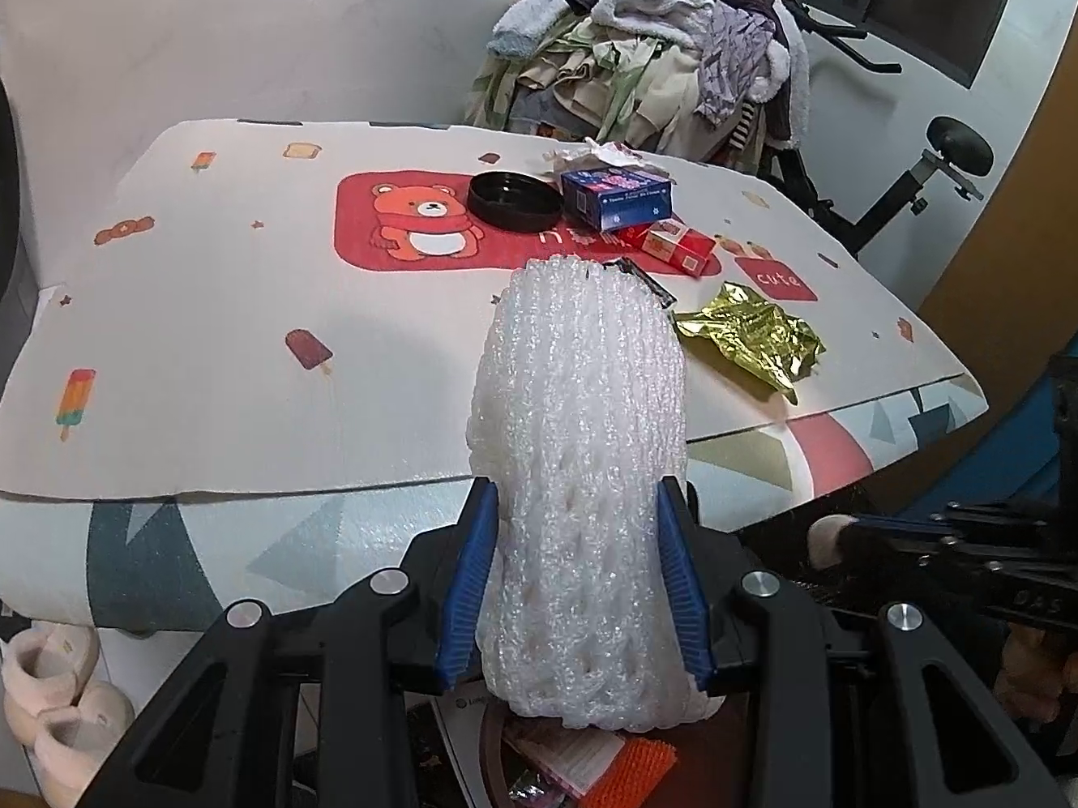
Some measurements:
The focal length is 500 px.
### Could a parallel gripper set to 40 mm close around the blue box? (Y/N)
N.

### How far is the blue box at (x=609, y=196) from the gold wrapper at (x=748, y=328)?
168 mm

